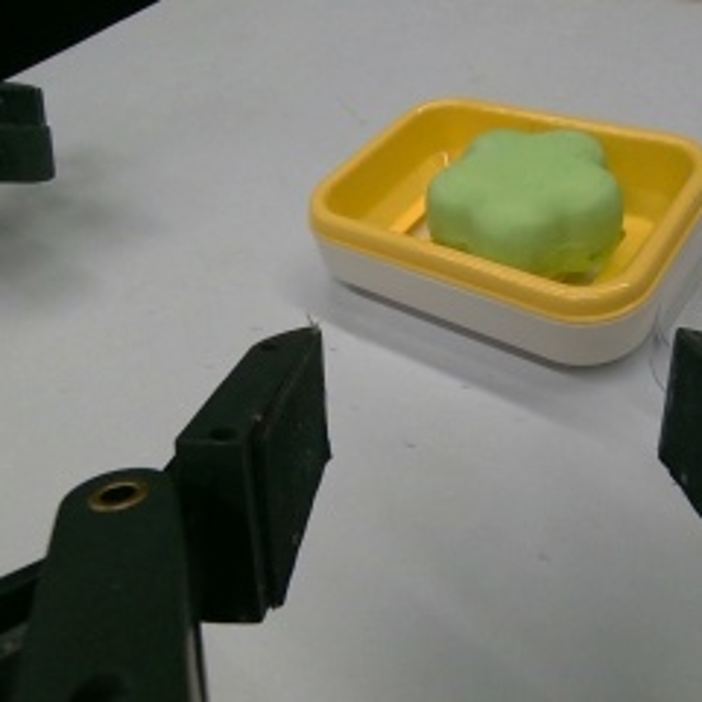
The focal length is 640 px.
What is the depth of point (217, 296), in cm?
26.4
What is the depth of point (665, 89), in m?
0.316
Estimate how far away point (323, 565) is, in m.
0.176
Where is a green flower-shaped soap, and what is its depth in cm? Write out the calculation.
Pixel: (525, 200)
Edges: (428, 203), (621, 203)
Span in pixels = 621 - 428 = 193 px
True span: about 6.2 cm
Distance from the camera = focal length * true span / span in pixels = 640 * 6.2 / 193 = 20.6 cm
